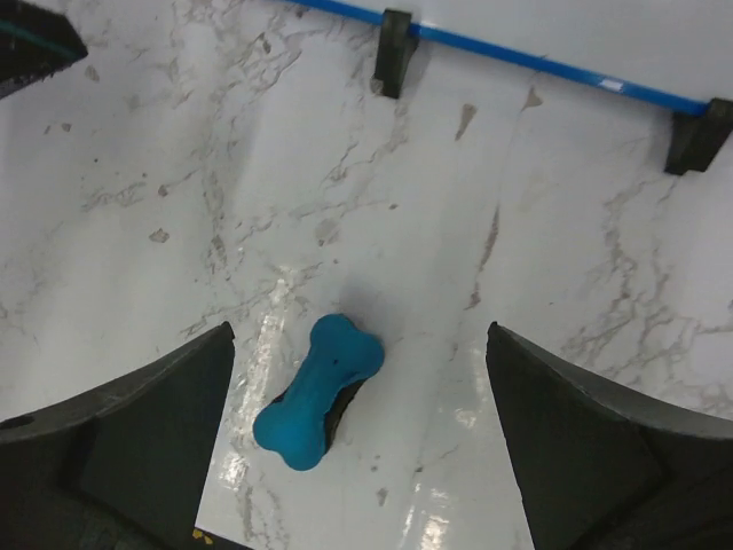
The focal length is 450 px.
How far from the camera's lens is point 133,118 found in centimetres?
25.2

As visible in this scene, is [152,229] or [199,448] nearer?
[199,448]

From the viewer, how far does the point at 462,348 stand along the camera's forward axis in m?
0.229

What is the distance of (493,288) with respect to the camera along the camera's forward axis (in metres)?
0.230

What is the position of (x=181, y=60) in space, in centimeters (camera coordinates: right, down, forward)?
(-10.4, -12.3, 25.2)

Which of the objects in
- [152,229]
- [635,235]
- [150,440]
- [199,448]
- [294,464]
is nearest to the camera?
[150,440]

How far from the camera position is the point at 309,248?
23.9cm

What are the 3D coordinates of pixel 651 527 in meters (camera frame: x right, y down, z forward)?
(0.044, 0.038, 0.068)

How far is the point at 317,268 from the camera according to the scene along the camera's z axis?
9.35 inches

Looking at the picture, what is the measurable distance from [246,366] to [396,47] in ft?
0.574

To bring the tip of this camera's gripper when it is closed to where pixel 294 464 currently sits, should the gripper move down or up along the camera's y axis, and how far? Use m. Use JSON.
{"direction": "down", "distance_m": 0.062}

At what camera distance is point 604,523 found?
0.078 meters

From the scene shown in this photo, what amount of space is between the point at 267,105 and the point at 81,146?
0.110 meters

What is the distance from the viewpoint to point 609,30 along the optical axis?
0.638 feet

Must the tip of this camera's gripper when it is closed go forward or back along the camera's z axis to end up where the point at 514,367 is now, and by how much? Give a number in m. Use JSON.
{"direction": "back", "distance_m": 0.025}

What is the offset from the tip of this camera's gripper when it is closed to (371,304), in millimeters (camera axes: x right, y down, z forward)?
(6, -6, 85)

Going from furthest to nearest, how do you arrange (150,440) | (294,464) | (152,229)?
(152,229) > (294,464) > (150,440)

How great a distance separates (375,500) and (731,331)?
19.6 cm

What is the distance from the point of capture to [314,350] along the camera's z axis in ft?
0.697

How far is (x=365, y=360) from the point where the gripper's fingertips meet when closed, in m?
0.065

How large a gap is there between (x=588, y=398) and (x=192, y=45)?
10.50 inches

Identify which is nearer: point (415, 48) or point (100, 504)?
point (100, 504)

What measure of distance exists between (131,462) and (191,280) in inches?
6.64

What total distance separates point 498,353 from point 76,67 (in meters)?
0.281

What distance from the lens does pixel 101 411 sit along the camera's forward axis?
0.079 metres

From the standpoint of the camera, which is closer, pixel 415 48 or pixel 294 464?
pixel 294 464

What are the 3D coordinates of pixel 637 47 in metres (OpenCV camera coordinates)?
(0.120, -0.100, 0.195)
